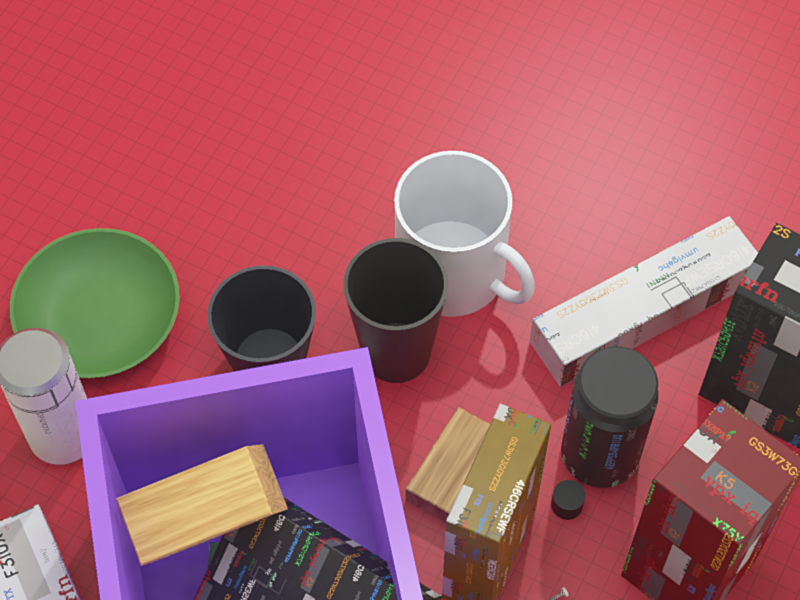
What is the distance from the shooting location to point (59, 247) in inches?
54.30

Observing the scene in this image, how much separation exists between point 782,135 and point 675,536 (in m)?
0.451

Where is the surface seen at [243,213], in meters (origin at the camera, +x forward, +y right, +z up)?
(1.420, -0.129, 0.072)

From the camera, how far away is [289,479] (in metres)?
1.306

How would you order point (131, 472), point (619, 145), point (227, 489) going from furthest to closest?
point (619, 145)
point (131, 472)
point (227, 489)

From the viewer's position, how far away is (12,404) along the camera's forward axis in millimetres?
1228

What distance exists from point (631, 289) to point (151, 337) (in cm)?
37.8

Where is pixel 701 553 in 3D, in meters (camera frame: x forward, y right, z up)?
(1.135, 0.199, -0.168)

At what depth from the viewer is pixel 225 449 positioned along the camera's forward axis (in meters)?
1.240

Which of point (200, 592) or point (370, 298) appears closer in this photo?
point (200, 592)

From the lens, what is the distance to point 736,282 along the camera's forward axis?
1363 mm

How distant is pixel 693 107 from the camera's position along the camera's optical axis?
1.468 meters

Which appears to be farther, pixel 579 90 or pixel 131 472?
pixel 579 90

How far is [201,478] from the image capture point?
44.66 inches

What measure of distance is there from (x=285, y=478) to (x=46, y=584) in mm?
194

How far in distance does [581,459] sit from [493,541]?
0.177 m

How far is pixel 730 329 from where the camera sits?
4.049 feet
